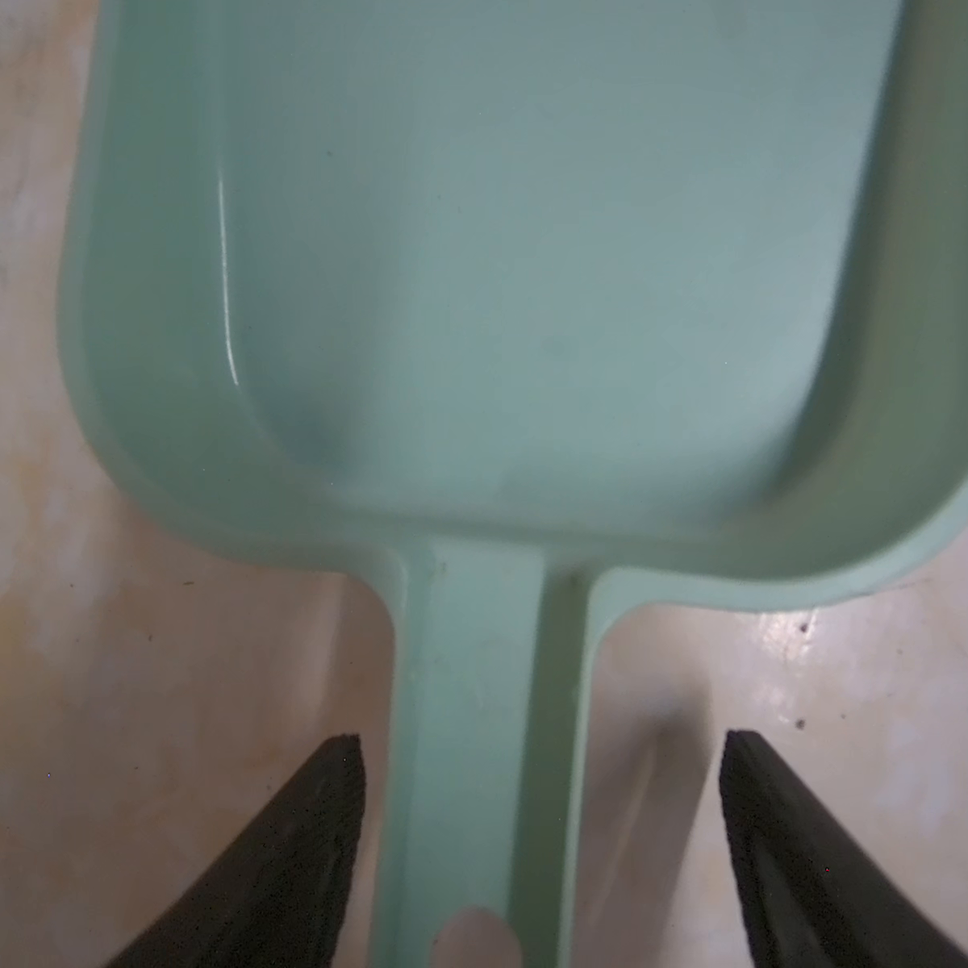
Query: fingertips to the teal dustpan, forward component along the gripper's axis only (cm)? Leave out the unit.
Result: 4.4
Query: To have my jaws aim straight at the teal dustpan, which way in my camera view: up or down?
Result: up
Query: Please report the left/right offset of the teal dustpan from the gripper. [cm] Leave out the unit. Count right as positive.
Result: 0.5
